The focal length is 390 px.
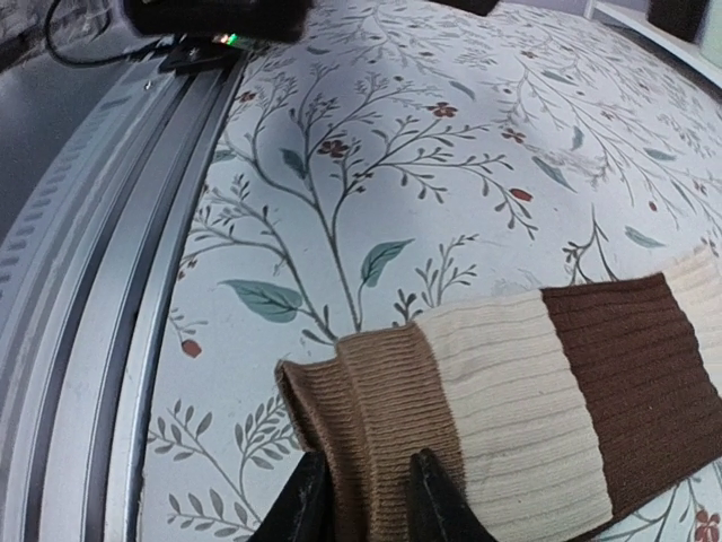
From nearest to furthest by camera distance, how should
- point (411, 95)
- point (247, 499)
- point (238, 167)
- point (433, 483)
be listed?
point (433, 483)
point (247, 499)
point (238, 167)
point (411, 95)

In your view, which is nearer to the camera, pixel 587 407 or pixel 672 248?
pixel 587 407

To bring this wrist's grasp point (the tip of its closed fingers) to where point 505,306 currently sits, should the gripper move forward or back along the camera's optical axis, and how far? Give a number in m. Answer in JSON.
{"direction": "forward", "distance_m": 0.031}

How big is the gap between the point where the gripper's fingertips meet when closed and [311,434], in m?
0.018

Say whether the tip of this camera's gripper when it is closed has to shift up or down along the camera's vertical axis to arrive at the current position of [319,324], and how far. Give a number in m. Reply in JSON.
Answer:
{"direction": "up", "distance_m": 0.033}

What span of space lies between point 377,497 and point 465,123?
0.196 m

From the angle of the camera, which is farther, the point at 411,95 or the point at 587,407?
the point at 411,95

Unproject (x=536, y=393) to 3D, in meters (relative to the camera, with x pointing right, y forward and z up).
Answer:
(0.052, 0.103, -0.037)

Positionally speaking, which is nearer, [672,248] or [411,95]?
[672,248]

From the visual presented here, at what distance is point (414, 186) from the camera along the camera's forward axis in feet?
0.562

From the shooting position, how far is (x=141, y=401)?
4.30 inches

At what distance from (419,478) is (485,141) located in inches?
6.91

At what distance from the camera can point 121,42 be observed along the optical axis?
1.193 feet

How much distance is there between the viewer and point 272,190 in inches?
6.74

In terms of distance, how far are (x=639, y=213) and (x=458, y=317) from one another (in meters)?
0.129

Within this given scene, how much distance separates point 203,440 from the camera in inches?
4.04

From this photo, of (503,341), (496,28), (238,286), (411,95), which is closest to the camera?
(503,341)

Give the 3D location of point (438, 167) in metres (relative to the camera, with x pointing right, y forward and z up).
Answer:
(0.037, 0.180, 0.049)

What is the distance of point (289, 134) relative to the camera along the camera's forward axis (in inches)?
7.90

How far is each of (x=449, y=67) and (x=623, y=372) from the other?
9.69 inches

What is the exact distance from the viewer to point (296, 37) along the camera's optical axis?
0.263 ft

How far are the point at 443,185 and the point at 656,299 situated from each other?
10.7cm

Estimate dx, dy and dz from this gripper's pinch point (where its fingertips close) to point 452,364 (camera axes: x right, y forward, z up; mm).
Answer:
(25, 16, 24)

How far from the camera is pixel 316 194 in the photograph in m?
0.168

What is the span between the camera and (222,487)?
0.094m

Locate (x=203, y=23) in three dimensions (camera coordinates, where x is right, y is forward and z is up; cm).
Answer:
(-4.7, 9.1, 7.2)

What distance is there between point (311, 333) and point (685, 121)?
0.362 m
